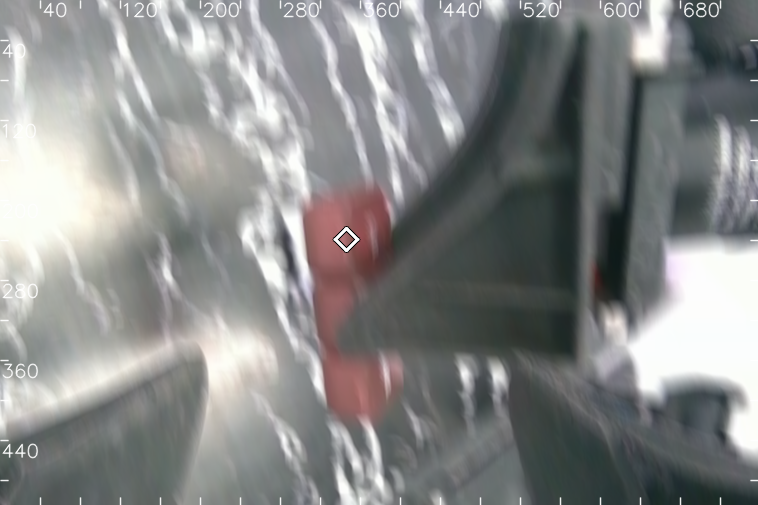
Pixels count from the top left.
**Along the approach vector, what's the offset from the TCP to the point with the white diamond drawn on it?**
~0.050 metres.

